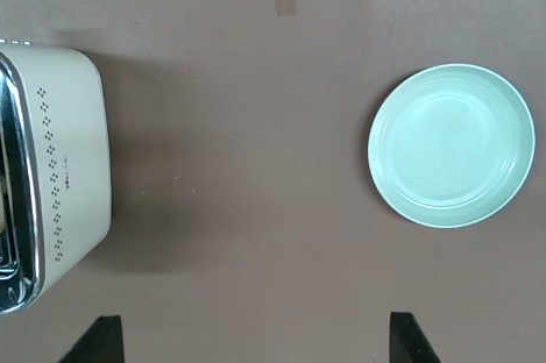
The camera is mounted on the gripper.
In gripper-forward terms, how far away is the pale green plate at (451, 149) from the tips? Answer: 39.1 centimeters
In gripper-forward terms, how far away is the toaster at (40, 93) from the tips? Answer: 24.4 centimeters
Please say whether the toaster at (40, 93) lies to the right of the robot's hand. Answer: No
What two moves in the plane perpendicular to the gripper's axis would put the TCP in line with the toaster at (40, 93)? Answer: Left by 21.1 centimeters and up by 9.5 centimeters
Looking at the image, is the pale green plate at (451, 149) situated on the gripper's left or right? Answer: Right
